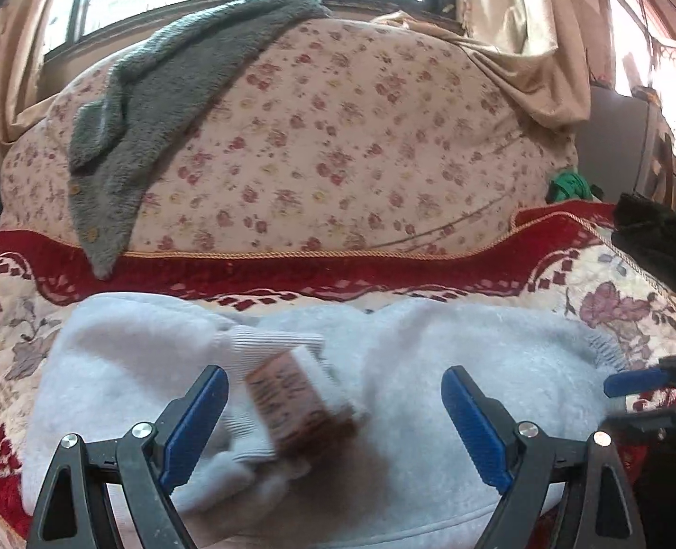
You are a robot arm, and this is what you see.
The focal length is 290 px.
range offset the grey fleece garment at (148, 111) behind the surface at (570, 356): 19.0 cm
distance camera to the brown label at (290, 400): 14.2 cm
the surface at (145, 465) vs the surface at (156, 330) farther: the surface at (156, 330)
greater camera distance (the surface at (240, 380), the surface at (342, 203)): the surface at (342, 203)
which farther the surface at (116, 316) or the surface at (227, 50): the surface at (227, 50)
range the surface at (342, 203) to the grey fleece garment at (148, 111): 42.4 cm
